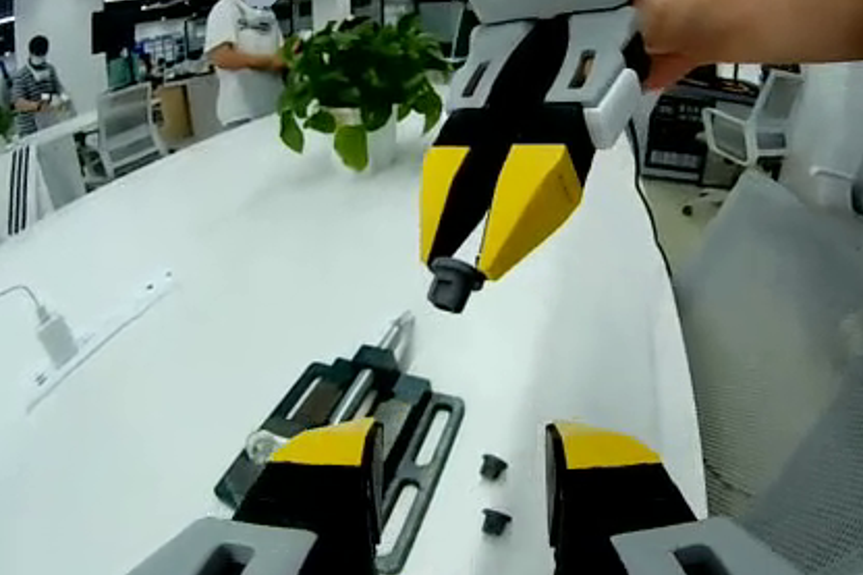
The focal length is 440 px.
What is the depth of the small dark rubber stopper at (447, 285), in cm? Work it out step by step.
Physical size ≈ 1.7 cm
Edge pixels: (432, 305), (465, 264)
Size in pixels = sqrt((465 - 432)^2 + (305 - 264)^2) = 53 px
Depth = focal length * physical size / size in pixels = 440 * 1.7 / 53 = 14.1 cm
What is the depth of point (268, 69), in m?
1.57
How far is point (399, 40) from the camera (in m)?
0.74
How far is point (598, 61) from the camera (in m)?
0.15
